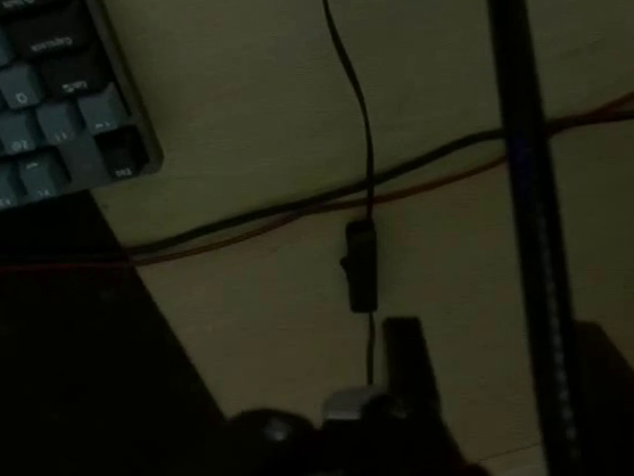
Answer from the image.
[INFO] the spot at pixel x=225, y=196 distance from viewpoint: 45 cm
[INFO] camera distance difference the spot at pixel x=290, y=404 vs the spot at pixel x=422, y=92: 13 cm
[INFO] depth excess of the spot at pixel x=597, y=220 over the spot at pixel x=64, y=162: 8 cm
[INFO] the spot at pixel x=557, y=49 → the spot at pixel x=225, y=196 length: 19 cm
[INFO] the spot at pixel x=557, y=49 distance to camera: 41 cm
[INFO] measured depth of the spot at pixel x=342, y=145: 44 cm
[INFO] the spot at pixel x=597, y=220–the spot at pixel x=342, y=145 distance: 16 cm
